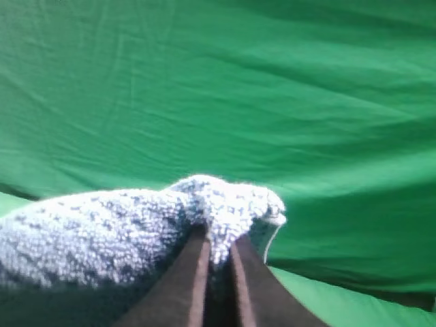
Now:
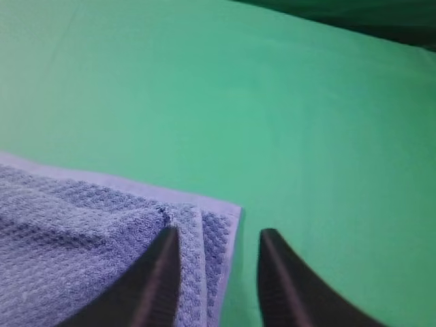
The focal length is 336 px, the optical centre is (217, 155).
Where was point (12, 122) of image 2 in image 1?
out of view
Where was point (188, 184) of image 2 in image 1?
out of view
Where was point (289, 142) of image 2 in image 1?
out of view
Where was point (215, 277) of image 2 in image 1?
out of view
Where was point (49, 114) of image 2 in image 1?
out of view
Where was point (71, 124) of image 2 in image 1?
out of view
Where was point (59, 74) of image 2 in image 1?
out of view
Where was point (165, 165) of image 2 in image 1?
out of view
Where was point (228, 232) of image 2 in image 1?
out of view
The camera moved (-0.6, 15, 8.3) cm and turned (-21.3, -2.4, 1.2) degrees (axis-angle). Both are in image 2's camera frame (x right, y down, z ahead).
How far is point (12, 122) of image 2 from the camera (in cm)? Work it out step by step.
Same point in image 1: out of view, so can't triangulate
Depth ≈ 34.9 cm
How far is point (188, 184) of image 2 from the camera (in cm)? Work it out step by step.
Same point in image 1: out of view, so can't triangulate
Depth ≈ 34.3 cm
